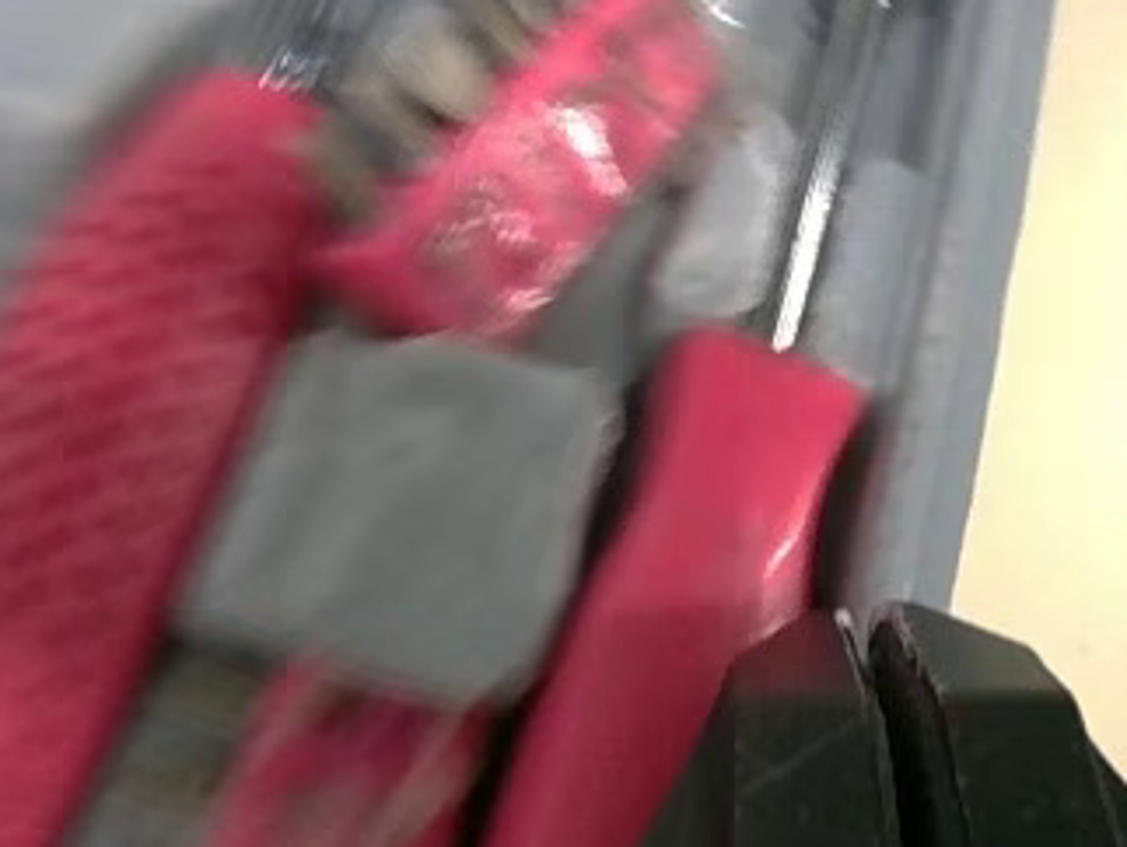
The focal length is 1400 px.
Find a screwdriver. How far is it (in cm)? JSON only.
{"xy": [747, 425], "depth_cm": 12.2}
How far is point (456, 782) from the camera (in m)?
0.105
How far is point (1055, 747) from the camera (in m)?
0.071
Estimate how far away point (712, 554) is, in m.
0.116
